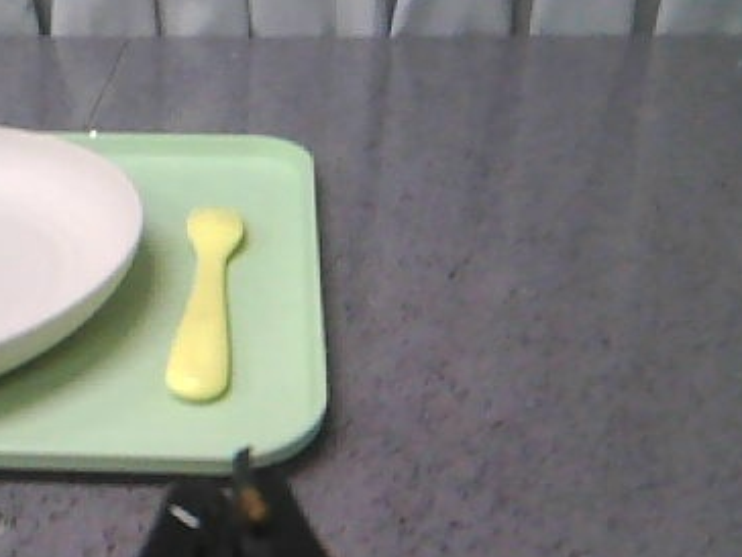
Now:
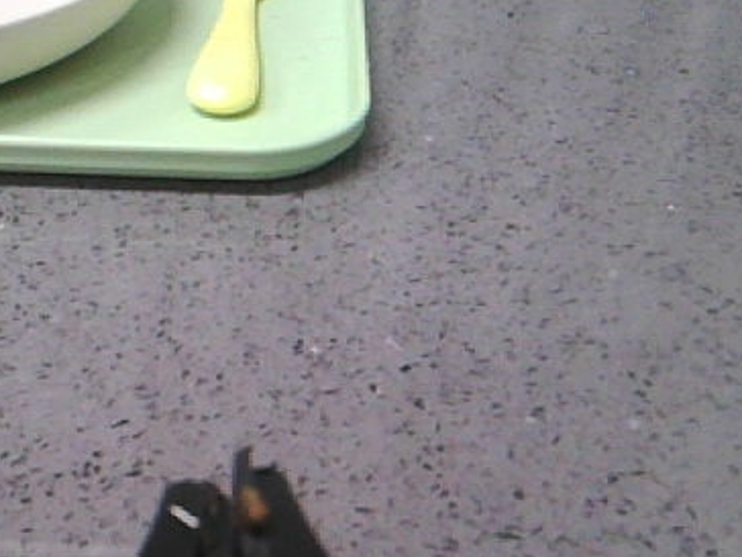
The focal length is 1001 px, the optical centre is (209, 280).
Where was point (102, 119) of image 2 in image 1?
[89, 406]
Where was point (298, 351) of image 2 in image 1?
out of view
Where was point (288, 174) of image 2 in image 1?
[256, 468]
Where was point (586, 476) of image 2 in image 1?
out of view
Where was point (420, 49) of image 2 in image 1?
[372, 316]
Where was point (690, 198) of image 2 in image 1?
[608, 490]
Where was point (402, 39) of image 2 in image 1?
[356, 303]
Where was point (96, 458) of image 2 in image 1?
out of view
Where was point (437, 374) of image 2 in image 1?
out of view
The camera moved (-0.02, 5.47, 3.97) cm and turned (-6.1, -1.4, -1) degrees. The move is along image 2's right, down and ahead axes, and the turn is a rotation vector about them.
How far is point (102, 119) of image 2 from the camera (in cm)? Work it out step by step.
Match in image 1: (89, 406)
Lens distortion: small
Without the rotation = (89, 406) rotated by (6.1, 1.4, 1) degrees = (113, 297)
Parallax in y = 297 − 119 = 178 px
Pixels from centre = 297 − 280 = 17 px
Depth = (focal length × move down − pixels from centre × move ahead) / parallax = (1001 × 5.47 − 17 × 3.97) / 178 = (5475.47 − 67.49) / 178 = 5407.98 / 178 = 30.4 cm
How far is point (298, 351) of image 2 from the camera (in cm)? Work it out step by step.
Match in image 1: out of view, so can't triangulate
Depth ≈ 22.1 cm
